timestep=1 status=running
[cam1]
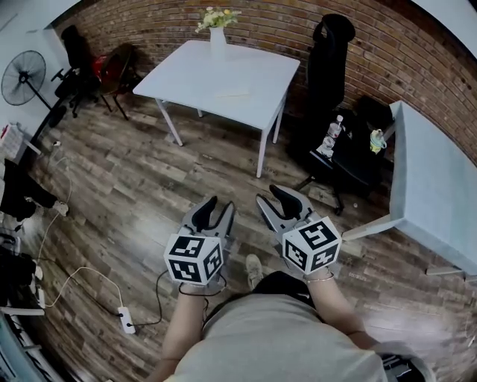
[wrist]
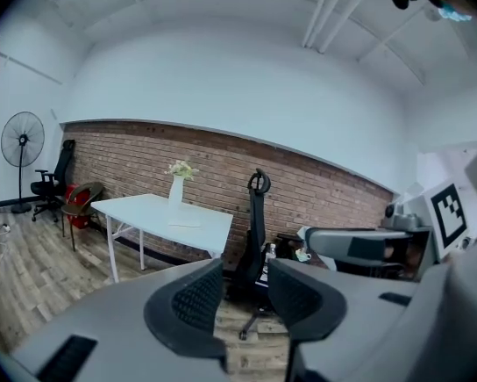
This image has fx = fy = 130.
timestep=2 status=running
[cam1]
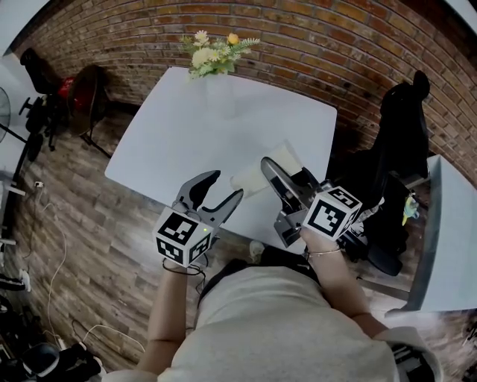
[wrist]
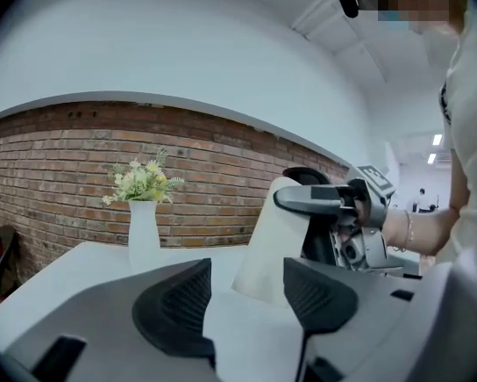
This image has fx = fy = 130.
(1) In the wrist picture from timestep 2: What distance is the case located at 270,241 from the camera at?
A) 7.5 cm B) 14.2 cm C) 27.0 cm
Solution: B
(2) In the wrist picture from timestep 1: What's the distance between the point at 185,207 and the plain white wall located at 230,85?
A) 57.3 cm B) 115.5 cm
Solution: B
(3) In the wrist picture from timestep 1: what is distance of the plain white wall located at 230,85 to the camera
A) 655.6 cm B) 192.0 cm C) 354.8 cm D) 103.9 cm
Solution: D
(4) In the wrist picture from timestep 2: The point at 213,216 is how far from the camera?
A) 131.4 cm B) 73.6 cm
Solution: B
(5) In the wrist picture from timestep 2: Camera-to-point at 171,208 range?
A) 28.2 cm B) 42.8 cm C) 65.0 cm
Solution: C
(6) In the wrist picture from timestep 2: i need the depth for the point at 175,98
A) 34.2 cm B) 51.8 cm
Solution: B
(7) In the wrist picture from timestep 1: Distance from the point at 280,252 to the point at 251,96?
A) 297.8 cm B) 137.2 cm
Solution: B
